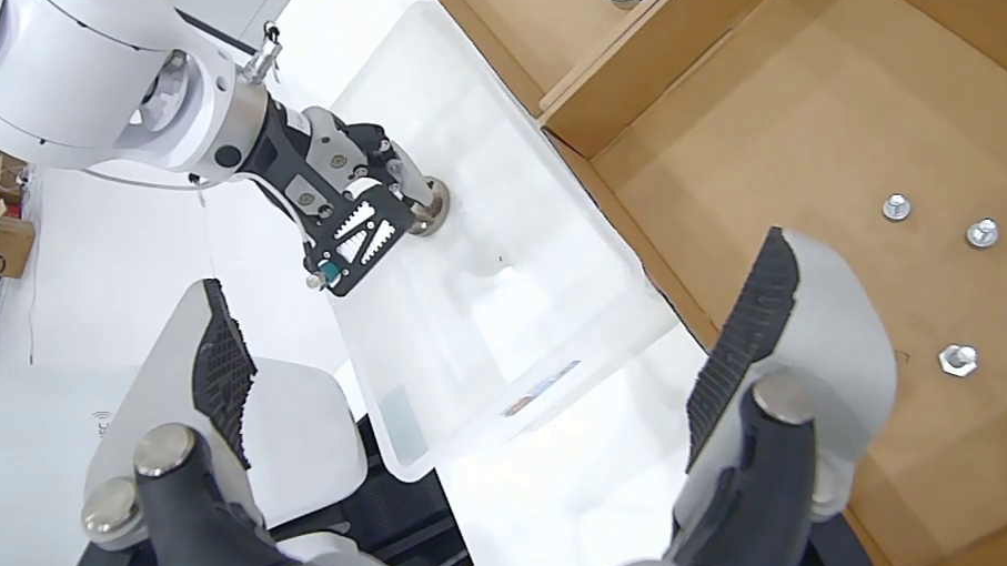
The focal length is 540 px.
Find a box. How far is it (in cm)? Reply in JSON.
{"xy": [13, 239], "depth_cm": 360.2}
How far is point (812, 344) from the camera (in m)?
0.077
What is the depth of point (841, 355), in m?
0.076
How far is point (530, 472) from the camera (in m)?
0.377
